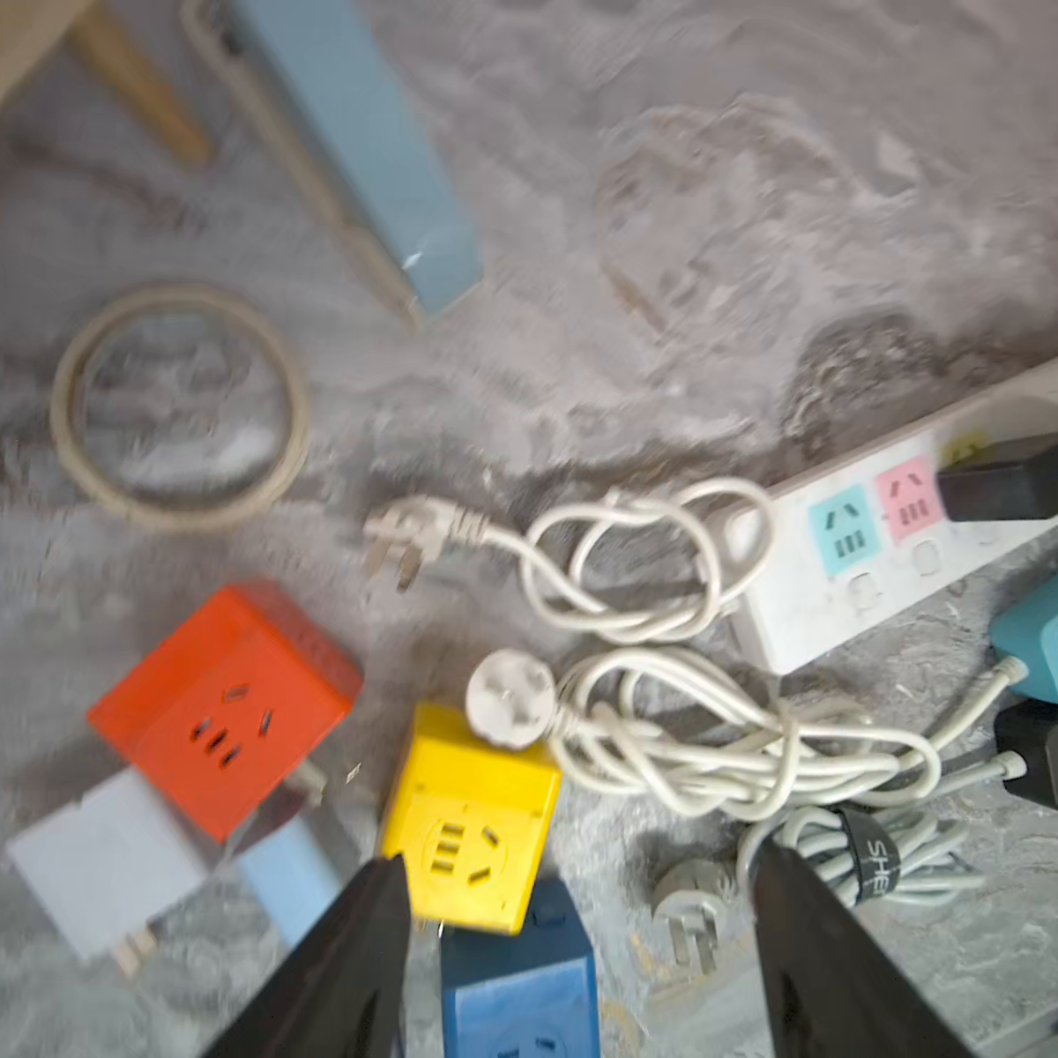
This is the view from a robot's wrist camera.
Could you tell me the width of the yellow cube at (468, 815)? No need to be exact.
About 6 cm.

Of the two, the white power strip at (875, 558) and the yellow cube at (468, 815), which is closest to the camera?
It's the yellow cube.

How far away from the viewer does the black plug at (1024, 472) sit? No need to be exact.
Around 26 cm.

